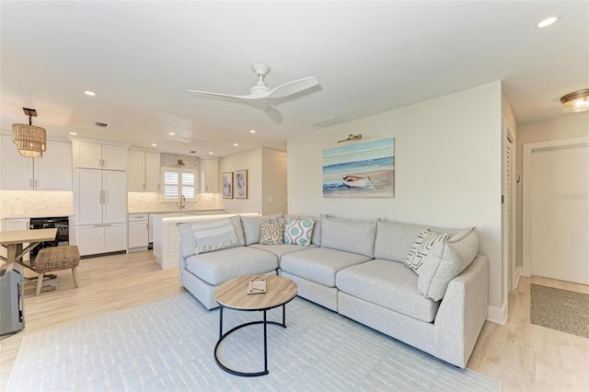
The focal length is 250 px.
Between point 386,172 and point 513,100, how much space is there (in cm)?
165

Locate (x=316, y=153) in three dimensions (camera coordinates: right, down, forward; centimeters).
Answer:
(39, -78, 452)

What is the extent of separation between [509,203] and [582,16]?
212cm

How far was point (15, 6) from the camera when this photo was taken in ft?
5.00

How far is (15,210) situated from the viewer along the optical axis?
484 cm

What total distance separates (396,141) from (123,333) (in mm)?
3747

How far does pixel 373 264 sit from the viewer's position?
2.79 meters

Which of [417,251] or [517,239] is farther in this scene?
[517,239]

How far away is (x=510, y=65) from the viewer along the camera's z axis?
222 centimetres

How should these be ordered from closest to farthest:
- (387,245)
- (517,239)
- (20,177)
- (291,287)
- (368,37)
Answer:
(368,37) → (291,287) → (387,245) → (517,239) → (20,177)

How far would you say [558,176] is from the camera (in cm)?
366

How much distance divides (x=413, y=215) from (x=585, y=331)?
181 centimetres

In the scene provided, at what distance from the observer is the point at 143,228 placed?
595cm

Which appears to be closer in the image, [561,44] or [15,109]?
[561,44]

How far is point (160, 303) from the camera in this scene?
2990 millimetres

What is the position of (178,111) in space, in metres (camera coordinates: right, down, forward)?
(-1.62, -1.17, 3.46)

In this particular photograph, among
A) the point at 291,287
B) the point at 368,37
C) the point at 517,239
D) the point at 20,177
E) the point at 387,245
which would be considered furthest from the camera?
the point at 20,177

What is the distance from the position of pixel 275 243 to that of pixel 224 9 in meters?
3.01

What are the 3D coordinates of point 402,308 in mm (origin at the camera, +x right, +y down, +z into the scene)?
(916, 955, 2109)

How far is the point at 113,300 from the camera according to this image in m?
3.08

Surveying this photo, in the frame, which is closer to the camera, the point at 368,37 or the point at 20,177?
the point at 368,37

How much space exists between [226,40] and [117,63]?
110 centimetres

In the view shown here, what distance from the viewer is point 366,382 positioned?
1729 millimetres
